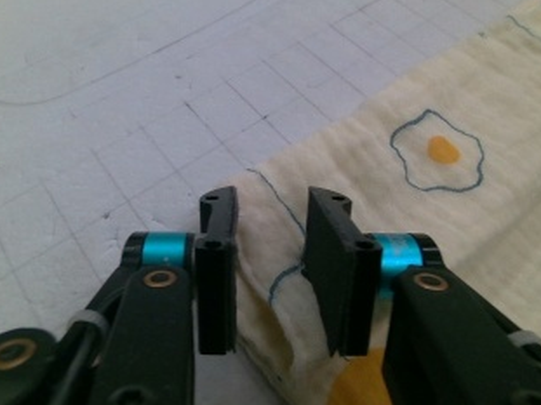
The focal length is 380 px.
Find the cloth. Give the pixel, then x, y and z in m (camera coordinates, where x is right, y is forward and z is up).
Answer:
[474, 209], at (0.057, 0.113, -0.002)

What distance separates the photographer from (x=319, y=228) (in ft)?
0.303

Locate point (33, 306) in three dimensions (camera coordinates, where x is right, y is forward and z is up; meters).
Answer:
(-0.069, 0.103, -0.030)

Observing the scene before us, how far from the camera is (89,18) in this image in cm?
16.3

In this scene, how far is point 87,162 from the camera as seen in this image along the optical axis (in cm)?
12.7

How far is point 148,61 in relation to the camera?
15.3 cm

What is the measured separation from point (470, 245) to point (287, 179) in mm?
52

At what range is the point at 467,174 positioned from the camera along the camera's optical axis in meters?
0.120

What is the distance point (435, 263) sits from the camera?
8.3 centimetres

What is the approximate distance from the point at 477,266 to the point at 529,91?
0.318 ft

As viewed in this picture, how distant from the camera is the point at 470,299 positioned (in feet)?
0.234

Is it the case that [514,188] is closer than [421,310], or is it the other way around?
[421,310]

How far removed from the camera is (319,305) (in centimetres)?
9.3

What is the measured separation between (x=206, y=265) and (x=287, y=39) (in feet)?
0.417

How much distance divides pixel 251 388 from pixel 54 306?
0.060 metres

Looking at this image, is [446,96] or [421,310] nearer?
[421,310]

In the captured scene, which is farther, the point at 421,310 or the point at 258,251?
the point at 258,251

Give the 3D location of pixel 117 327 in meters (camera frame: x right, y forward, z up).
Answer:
(-0.024, 0.057, -0.020)
